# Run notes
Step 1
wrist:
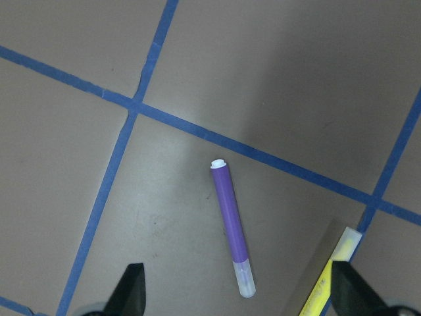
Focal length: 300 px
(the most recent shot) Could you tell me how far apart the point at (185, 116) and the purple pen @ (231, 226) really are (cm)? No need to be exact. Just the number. 11
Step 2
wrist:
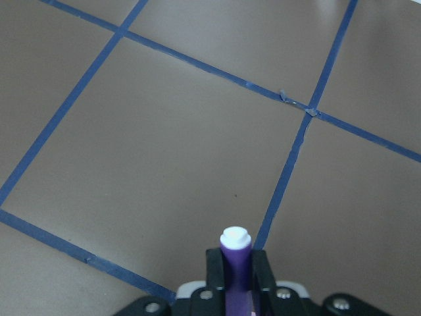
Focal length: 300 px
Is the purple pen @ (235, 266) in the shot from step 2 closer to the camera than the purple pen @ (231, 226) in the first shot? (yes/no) Yes
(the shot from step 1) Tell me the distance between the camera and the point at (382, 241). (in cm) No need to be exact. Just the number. 28
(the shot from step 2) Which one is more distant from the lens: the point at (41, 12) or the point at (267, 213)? point at (41, 12)
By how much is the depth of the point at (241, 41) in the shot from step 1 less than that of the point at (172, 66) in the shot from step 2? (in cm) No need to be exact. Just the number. 9
